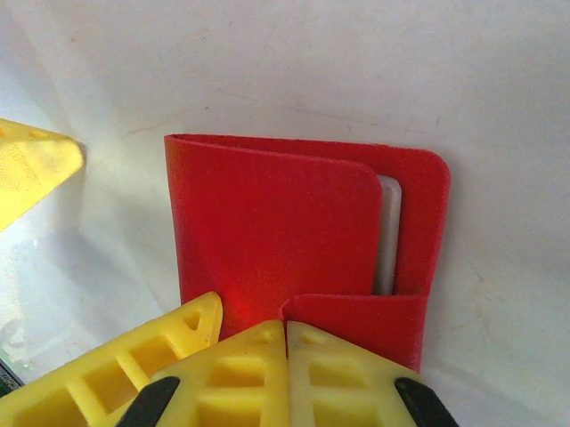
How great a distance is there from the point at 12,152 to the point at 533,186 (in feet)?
0.547

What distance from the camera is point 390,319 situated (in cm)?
7.8

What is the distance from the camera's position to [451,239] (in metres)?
0.078

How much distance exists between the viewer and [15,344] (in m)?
0.280

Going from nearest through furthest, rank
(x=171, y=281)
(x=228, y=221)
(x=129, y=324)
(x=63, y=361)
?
(x=228, y=221) < (x=171, y=281) < (x=129, y=324) < (x=63, y=361)

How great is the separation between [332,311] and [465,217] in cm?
3.7

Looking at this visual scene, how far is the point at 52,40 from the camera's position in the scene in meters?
0.140

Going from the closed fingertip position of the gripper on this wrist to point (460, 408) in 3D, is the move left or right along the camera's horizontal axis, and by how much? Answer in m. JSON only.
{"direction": "right", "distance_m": 0.044}

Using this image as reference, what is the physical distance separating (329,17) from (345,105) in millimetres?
20

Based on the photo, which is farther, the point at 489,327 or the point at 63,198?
the point at 63,198

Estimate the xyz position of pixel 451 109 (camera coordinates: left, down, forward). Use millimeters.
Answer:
(-35, -21, 72)

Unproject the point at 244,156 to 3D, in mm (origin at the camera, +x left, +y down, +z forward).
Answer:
(10, -14, 88)

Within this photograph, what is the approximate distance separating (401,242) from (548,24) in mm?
47

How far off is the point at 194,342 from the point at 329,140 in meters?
0.063

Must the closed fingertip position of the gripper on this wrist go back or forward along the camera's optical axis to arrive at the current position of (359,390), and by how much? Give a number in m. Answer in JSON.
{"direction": "back", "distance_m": 0.034}

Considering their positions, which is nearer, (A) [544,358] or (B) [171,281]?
(A) [544,358]

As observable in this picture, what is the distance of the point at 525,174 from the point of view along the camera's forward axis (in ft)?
0.223

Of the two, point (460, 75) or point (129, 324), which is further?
point (129, 324)

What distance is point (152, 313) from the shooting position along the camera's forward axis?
0.155 m

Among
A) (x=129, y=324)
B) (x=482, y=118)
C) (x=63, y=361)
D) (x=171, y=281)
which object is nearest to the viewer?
(x=482, y=118)

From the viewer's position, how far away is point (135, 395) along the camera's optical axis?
7.8 centimetres

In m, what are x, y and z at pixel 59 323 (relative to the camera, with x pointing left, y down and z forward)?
(0.141, 0.069, 0.218)

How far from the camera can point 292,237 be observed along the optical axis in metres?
0.087

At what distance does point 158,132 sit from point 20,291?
20.1 centimetres

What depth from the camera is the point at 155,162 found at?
0.414 ft

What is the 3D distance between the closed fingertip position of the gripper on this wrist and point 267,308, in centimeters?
1.0

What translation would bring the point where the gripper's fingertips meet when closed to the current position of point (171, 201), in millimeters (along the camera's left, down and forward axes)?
(39, -38, 22)
